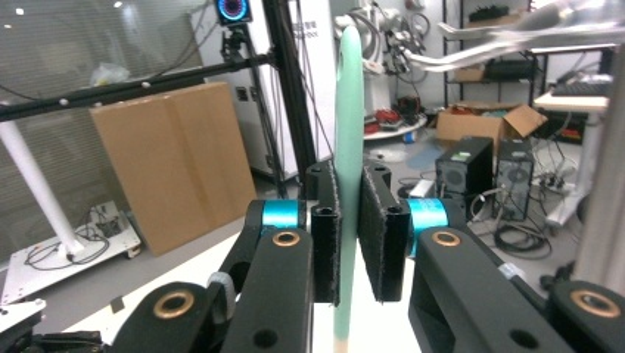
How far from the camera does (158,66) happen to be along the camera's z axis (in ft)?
8.246

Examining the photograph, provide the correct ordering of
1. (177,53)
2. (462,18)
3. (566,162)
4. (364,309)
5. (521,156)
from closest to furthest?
(364,309) < (521,156) < (566,162) < (177,53) < (462,18)

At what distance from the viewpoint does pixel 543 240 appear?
1540 mm

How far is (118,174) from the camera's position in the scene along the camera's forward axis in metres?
1.710

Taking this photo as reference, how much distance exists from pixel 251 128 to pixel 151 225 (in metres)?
1.009

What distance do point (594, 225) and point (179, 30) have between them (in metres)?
2.968

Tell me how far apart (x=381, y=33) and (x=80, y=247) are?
3.013 metres

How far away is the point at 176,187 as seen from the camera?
188.9cm

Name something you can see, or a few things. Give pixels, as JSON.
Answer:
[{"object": "mint-green handle", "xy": [348, 111]}]

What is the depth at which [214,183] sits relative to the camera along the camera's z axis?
2031 millimetres

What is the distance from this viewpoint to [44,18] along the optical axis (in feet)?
6.601

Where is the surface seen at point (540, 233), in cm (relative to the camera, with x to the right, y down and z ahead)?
(113.9, 28.7, 159.0)

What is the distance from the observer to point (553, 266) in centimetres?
139.1

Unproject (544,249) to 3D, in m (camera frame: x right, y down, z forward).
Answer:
(1.087, 0.345, 1.489)

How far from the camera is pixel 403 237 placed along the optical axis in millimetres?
80

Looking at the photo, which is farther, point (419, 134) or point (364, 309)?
point (419, 134)

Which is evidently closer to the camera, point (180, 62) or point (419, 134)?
point (180, 62)

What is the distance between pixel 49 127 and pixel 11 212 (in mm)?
615
